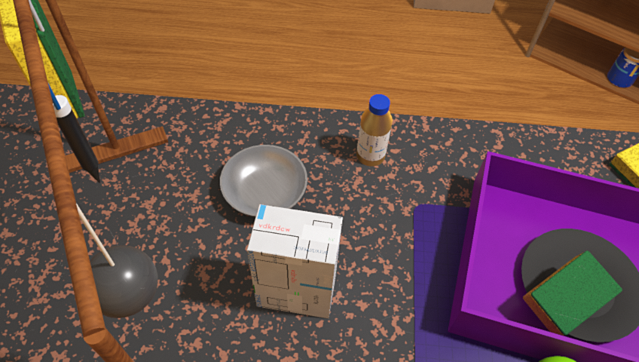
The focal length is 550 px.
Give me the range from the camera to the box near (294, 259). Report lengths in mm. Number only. 617
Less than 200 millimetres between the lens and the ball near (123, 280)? nope
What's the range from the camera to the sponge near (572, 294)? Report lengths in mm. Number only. 702
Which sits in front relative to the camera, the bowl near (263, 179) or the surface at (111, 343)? surface at (111, 343)
